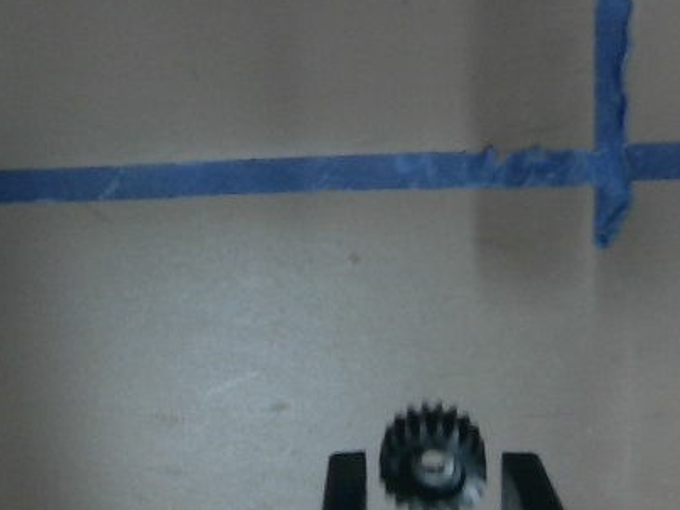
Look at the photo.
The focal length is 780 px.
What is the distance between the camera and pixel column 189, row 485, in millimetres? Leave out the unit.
248
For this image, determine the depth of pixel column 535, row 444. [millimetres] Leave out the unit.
225
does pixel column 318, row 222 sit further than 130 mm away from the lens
Yes
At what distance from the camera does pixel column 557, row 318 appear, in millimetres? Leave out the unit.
215
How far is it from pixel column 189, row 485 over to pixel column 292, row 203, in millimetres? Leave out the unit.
96
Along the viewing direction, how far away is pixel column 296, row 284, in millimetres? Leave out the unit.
226
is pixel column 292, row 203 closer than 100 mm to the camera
No
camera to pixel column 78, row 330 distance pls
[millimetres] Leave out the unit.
241
